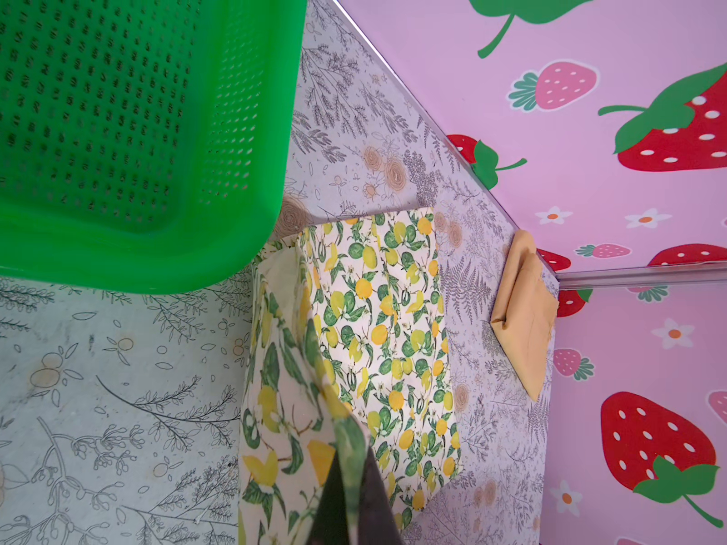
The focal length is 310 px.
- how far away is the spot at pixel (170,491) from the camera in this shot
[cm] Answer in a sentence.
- The depth is 21.5 cm.
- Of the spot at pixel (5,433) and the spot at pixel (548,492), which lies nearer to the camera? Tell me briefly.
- The spot at pixel (5,433), by the look of it.
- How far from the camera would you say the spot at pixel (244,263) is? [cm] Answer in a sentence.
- It's roughly 17.4 cm from the lens.
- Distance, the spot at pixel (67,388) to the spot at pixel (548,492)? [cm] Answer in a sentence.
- That's roughly 88.2 cm.
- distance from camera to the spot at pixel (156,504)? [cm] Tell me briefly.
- About 20.9 cm.
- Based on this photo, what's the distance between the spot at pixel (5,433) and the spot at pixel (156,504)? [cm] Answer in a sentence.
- I get 9.9 cm.
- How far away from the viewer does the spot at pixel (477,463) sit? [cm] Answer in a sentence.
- It's about 47.6 cm away.
